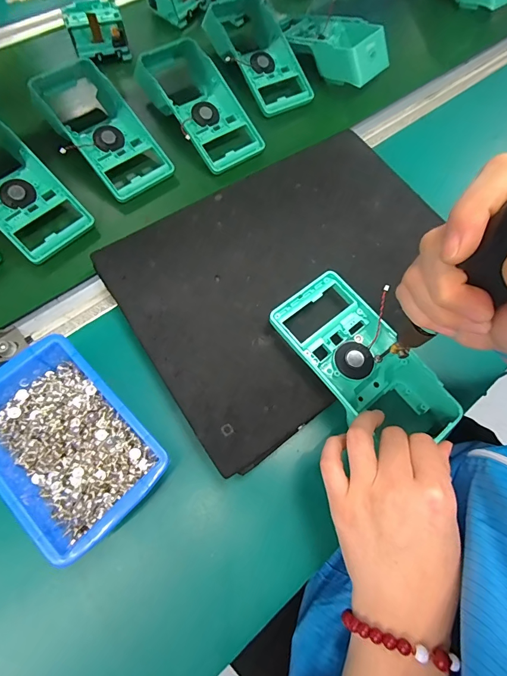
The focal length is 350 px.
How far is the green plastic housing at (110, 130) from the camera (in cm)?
42.0
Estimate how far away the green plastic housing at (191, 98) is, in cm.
44.1
